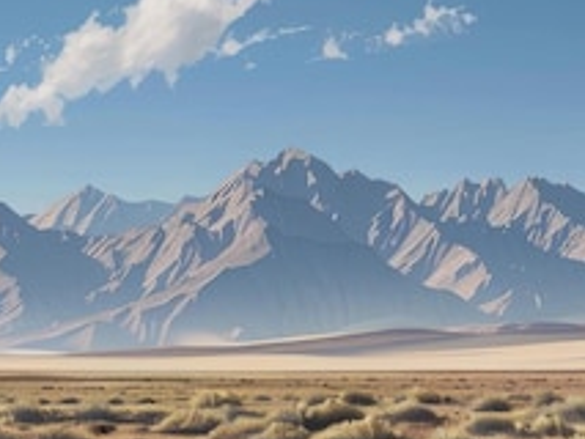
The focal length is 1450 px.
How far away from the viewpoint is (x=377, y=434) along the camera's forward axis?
111 feet

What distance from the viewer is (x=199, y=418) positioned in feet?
164

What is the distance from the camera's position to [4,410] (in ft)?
203

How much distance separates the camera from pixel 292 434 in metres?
36.7

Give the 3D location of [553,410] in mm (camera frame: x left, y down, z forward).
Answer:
(-10100, 7385, 55566)

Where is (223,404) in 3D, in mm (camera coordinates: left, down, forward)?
(2960, 8034, 62911)

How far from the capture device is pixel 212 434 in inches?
1674

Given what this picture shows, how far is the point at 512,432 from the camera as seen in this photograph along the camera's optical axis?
45248 mm

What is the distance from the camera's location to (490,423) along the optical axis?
4666cm

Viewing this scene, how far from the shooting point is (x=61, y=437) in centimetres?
3621

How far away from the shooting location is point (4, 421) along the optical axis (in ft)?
180
